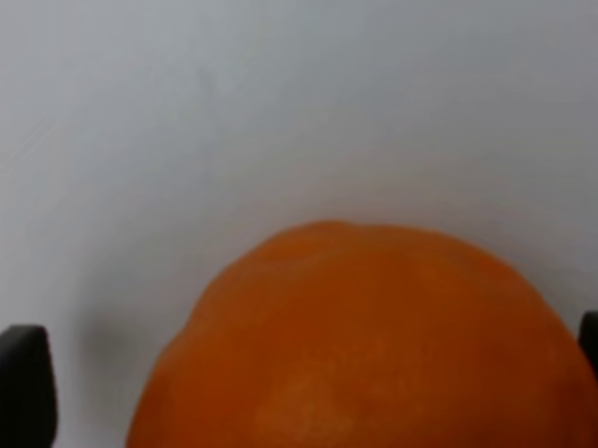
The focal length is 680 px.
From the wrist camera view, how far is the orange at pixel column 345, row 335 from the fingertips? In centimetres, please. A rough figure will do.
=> 4
